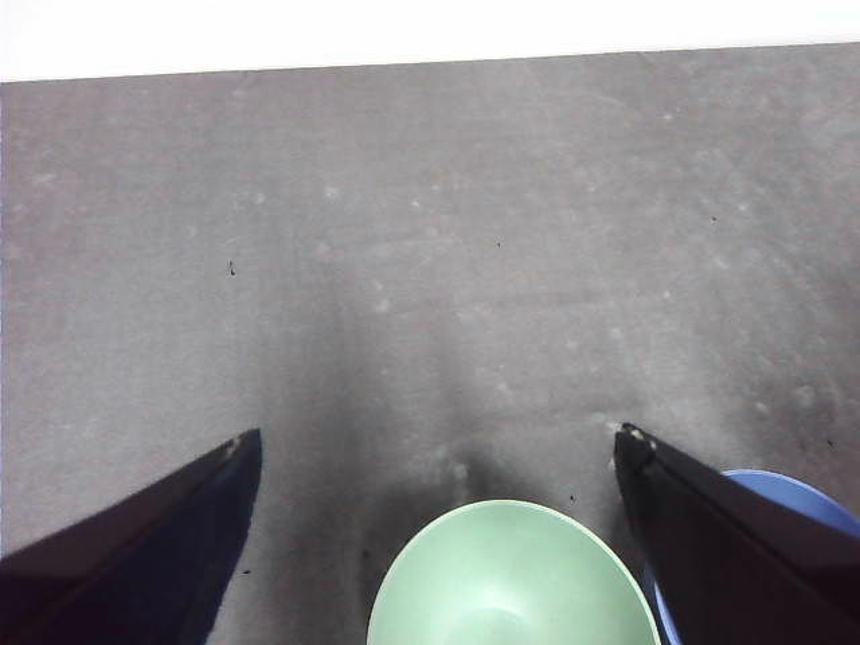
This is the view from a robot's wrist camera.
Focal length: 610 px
Query: Which half of the photo would you search to find the part of the blue bowl near 793,488, right or left?
Result: right
Query: To protect a centred gripper from the blue bowl near 793,488, on which side should a bumper pad go, right or left?
Result: right
